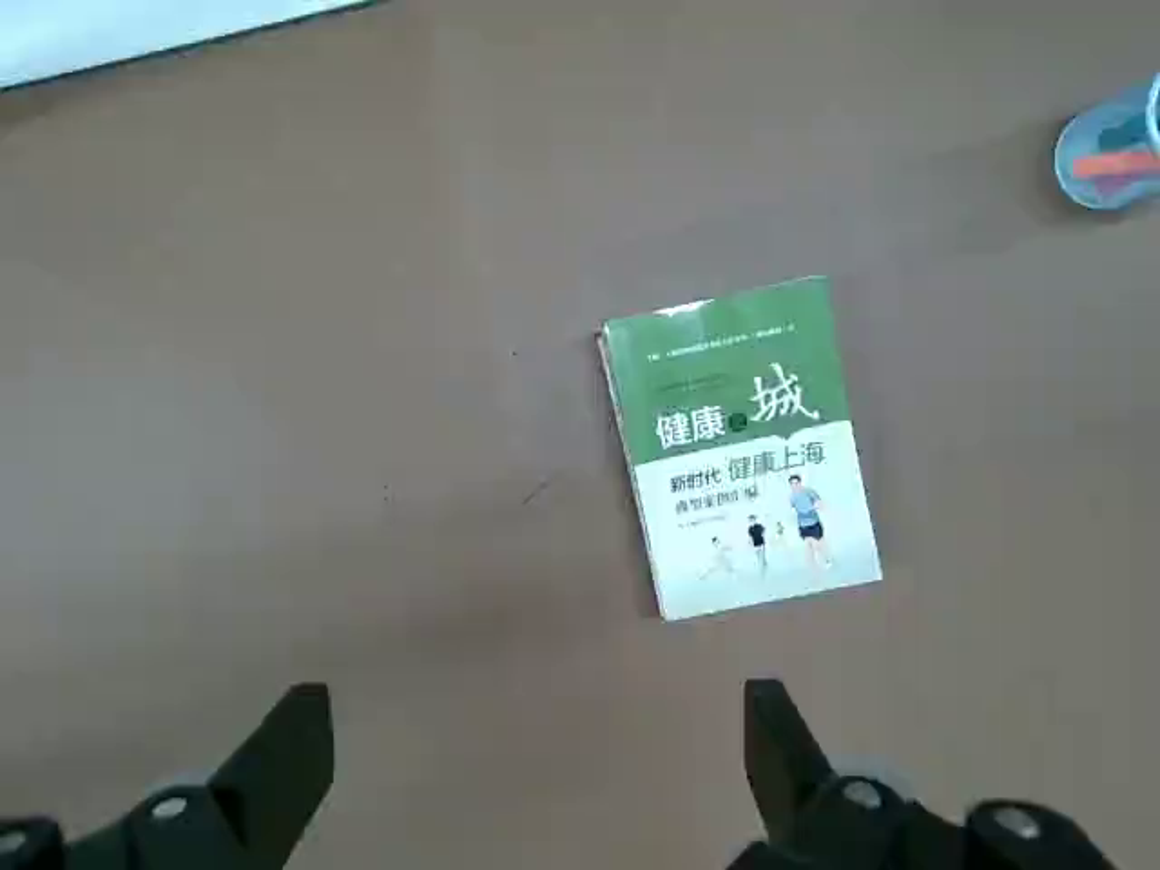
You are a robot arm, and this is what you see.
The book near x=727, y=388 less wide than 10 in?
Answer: Yep.
